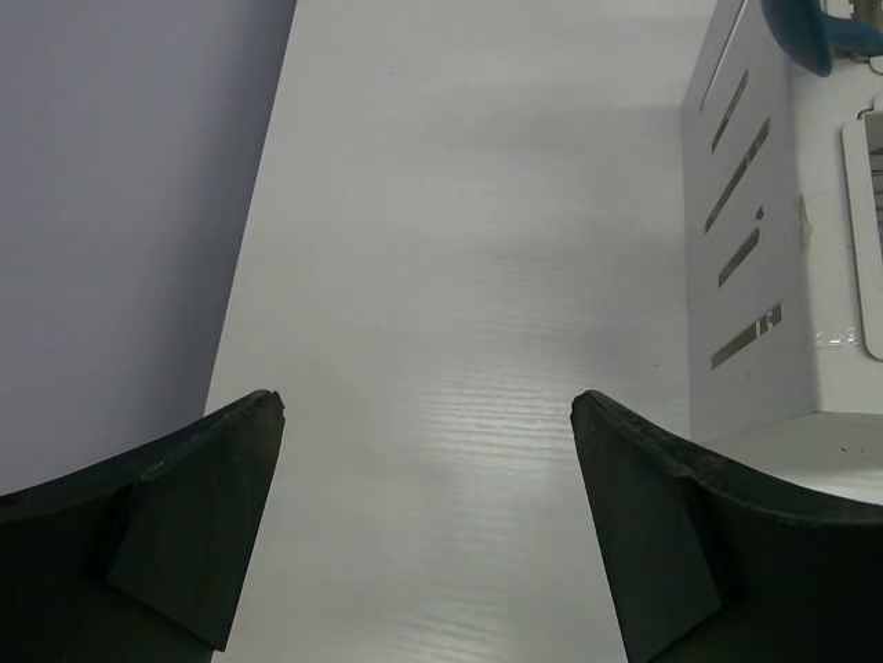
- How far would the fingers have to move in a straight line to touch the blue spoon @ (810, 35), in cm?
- 12.6 cm.
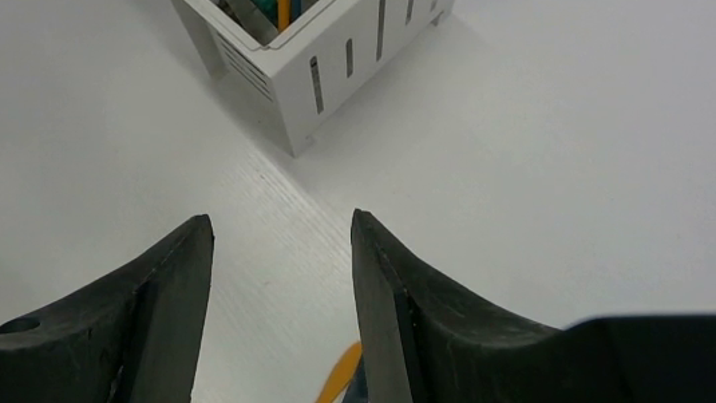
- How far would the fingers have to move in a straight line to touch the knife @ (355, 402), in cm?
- 25.3 cm.
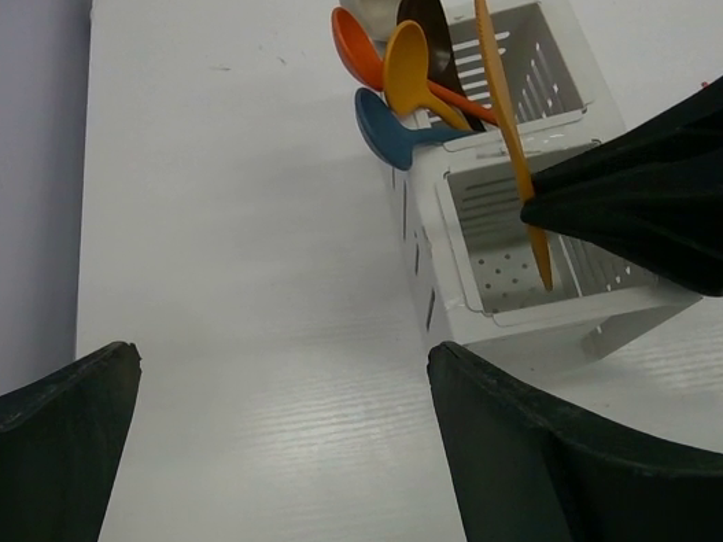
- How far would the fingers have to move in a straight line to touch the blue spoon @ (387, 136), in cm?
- 12.5 cm.
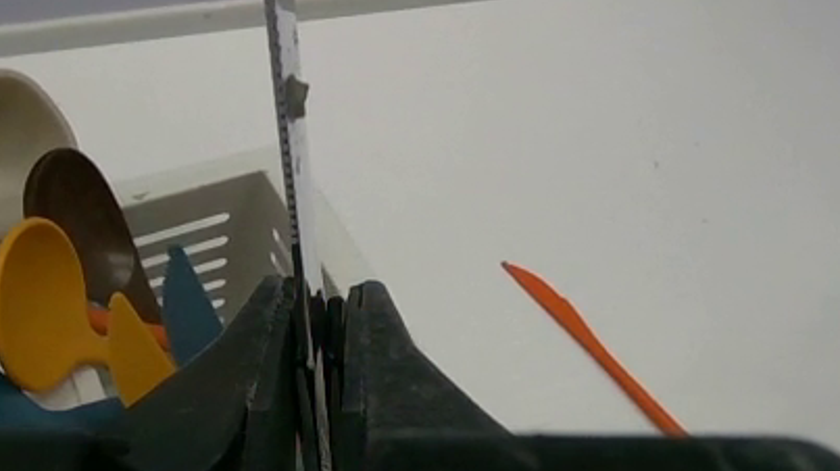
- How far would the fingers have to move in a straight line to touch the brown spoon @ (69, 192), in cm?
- 11.3 cm.
